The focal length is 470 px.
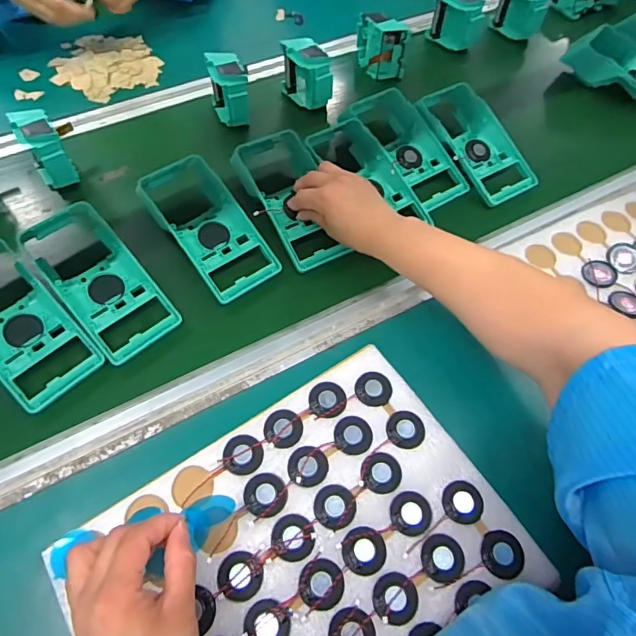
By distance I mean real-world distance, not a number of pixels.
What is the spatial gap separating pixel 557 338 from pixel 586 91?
568 mm

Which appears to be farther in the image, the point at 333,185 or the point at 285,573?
the point at 333,185

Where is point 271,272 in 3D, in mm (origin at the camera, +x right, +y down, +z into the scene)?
(-52, -50, 515)

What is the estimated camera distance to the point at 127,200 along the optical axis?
0.572 metres

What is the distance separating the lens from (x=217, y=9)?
0.895 m

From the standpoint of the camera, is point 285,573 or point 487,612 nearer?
point 487,612

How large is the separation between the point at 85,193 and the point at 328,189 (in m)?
0.328

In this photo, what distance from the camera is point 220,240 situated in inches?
20.56

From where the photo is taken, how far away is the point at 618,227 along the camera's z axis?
21.90 inches

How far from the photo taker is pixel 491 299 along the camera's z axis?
0.386 m

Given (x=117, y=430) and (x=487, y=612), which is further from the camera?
(x=117, y=430)

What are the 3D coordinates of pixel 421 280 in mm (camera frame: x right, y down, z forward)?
(99, -36, 443)

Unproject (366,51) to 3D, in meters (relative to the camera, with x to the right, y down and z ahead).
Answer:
(0.074, -0.409, 0.715)

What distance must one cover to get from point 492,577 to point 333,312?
27.2 cm

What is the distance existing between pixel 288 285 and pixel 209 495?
23.6cm

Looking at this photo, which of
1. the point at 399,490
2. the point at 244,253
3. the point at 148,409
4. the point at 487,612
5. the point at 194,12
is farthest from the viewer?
the point at 194,12

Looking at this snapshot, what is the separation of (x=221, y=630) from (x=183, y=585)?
7.8cm

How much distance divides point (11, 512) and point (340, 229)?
15.02 inches

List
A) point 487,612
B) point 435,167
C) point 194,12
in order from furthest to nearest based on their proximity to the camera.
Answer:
1. point 194,12
2. point 435,167
3. point 487,612

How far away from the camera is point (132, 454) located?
414 mm

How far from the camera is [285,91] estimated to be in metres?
0.687

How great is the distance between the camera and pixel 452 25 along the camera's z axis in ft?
2.453

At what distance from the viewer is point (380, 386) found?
43.6 centimetres
